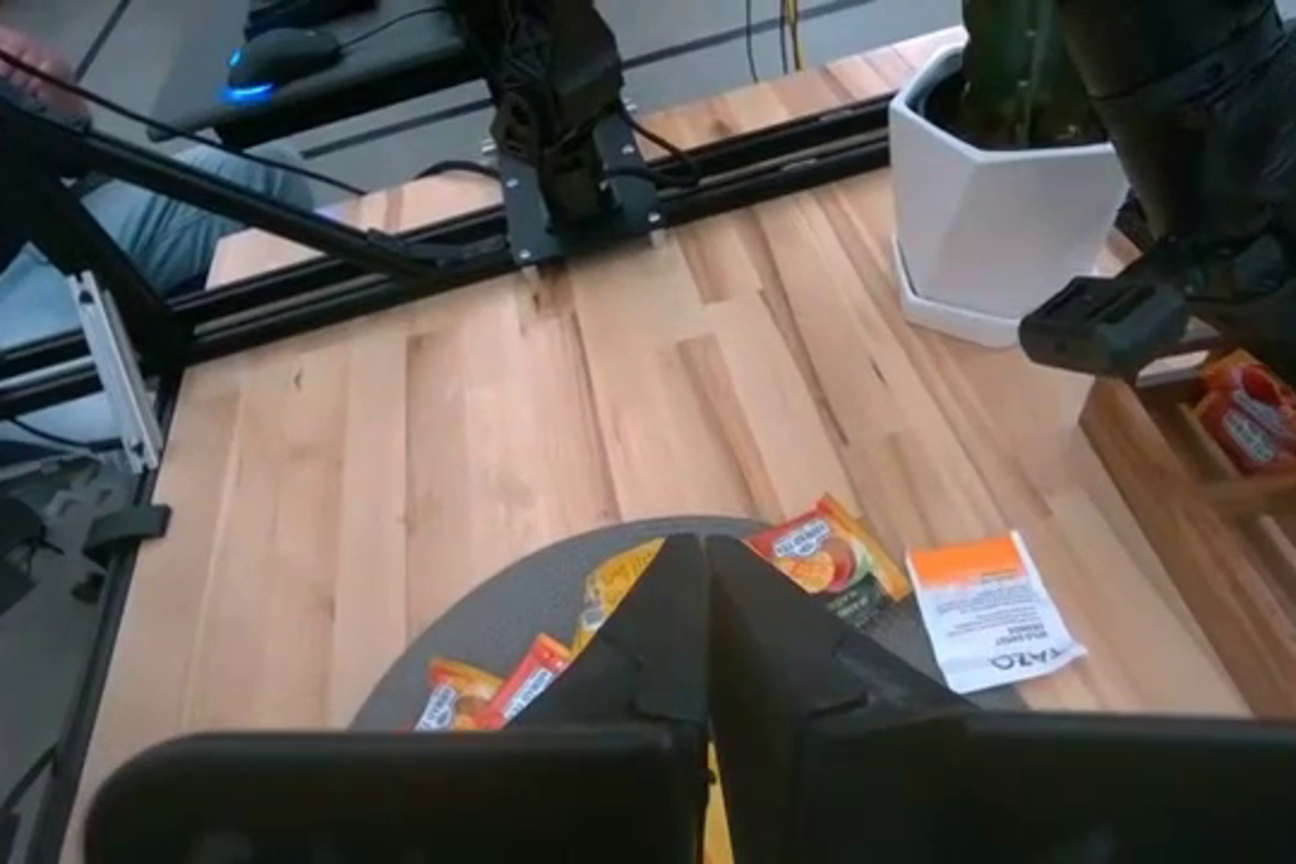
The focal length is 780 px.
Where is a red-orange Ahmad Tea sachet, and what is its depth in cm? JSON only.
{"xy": [819, 548], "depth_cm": 42.6}
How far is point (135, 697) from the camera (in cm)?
46.0
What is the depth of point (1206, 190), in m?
0.28
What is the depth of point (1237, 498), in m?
0.37
